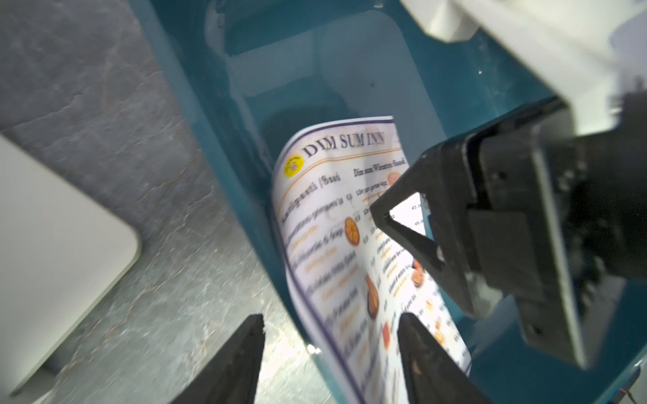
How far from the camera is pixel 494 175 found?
6.1 cm

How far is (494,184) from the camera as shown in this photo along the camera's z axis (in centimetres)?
6.1

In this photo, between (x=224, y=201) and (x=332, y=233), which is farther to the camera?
(x=224, y=201)

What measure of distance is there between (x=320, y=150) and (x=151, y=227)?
0.424 ft

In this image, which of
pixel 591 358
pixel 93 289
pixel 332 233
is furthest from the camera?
pixel 93 289

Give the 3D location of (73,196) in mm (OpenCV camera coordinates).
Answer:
(-165, -1, 147)

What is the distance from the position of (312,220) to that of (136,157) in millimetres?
136

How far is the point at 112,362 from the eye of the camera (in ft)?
0.497

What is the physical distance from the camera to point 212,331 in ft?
0.539

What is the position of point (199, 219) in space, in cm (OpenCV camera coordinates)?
(-9.2, 1.4, 16.4)

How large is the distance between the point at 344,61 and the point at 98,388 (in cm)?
27.8

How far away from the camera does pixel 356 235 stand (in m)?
0.130

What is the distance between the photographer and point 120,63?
15.5 cm

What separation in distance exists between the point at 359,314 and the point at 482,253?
0.066 metres

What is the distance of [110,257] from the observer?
0.146m

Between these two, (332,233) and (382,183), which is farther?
(382,183)

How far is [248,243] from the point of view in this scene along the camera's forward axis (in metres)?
0.170

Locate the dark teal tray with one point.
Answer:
(216,146)
